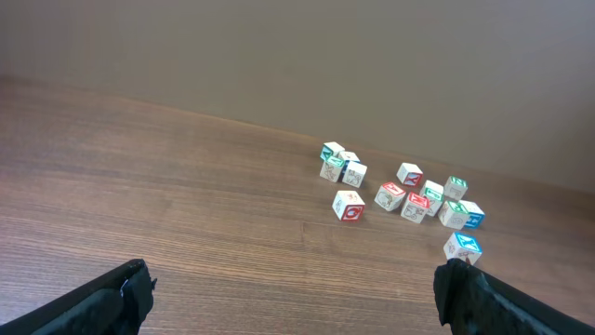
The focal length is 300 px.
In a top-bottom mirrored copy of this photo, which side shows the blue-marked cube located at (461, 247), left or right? Right.
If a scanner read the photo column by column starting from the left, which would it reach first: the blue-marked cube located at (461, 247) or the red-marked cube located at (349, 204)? The red-marked cube.
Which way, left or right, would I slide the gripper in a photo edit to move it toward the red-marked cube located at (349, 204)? Right.
